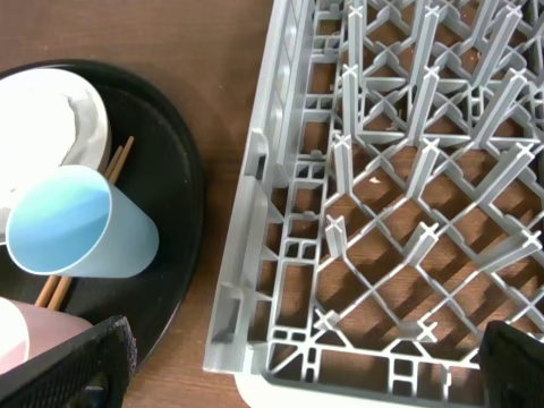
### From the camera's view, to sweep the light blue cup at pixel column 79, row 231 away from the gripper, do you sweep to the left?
Yes.

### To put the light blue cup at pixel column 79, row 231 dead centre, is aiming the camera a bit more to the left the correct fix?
Yes.

